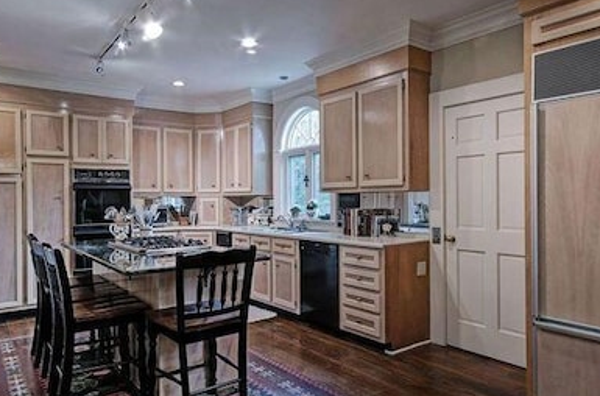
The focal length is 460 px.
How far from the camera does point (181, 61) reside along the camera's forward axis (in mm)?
4838

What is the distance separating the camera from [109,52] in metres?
4.51

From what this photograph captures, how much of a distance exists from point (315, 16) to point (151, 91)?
3.28 meters

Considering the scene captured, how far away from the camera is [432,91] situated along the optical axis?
160 inches

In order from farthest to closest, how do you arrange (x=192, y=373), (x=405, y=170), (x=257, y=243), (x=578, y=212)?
(x=257, y=243) → (x=405, y=170) → (x=192, y=373) → (x=578, y=212)

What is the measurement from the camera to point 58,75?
531cm

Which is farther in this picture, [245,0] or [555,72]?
[245,0]

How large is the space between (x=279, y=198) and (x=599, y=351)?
13.8 feet

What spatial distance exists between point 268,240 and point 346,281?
4.15 feet

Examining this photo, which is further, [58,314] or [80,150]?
[80,150]

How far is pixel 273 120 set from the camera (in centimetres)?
623

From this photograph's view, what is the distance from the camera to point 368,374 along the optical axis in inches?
134

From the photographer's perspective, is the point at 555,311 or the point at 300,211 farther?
the point at 300,211

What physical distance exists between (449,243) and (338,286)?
41.6 inches

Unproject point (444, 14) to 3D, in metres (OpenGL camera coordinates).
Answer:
(1.15, 1.45, -3.66)

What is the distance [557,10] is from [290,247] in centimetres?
316

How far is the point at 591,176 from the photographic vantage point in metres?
2.47

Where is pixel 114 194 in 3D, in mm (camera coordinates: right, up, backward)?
(-2253, 47, -5625)

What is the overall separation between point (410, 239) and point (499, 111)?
1.29m

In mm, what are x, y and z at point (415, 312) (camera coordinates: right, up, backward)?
(1001, -994, -4022)

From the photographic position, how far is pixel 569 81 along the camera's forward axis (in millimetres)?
2539

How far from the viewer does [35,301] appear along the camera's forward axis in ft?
17.0

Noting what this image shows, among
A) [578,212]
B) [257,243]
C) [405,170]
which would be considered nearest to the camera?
[578,212]
